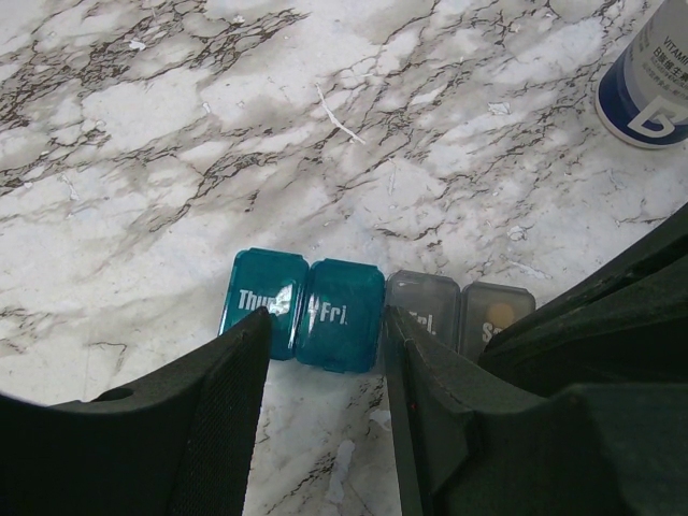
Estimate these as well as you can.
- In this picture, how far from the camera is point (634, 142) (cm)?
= 20.4
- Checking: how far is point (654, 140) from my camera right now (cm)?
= 19.8
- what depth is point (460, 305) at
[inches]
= 6.2
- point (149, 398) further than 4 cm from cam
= yep
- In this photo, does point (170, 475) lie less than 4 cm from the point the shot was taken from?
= nope
